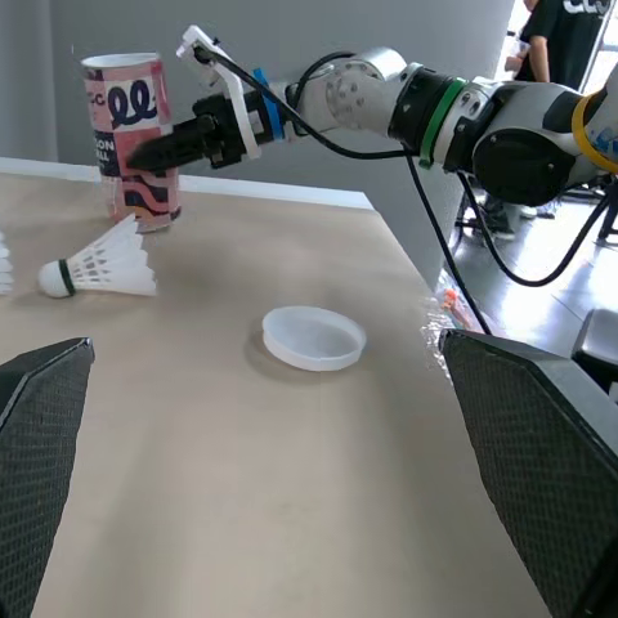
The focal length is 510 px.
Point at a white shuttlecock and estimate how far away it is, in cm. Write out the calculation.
Position in the image: (111, 264)
Edge pixels: (41, 287), (145, 253)
Size in pixels = sqrt((145 - 41)**2 + (287 - 253)**2) = 109 px
Actual size ~ 7.3 cm
Distance from the camera = focal length * actual size / size in pixels = 510 * 7.3 / 109 = 34.2 cm
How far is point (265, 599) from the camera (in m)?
0.173
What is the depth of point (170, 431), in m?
0.242
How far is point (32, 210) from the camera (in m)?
0.505
